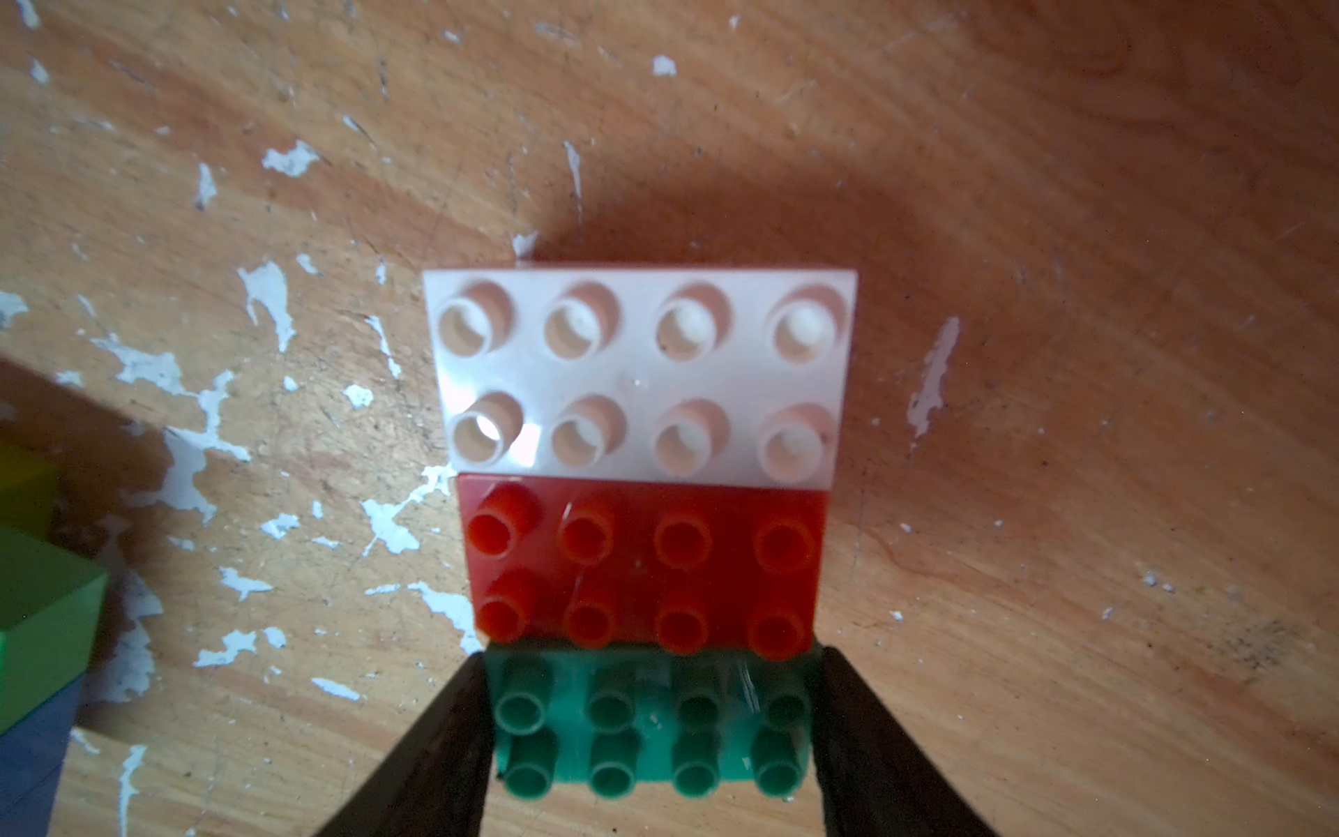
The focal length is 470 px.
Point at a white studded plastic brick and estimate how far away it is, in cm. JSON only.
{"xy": [611, 373], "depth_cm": 7.5}
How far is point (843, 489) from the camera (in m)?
0.12
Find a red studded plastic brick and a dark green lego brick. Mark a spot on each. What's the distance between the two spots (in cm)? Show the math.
Red studded plastic brick: pixel (704, 585), depth ≈ 8.3 cm
Dark green lego brick: pixel (621, 716), depth ≈ 8.6 cm
Offset across the image ≈ 2.8 cm
Depth offset = 8.6 - 8.3 = 0.3 cm
Distance = √(offset across the image² + depth offset²) = √(2.8² + 0.3²) = 2.8 cm
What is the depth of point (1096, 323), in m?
0.11
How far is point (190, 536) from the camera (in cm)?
12.9
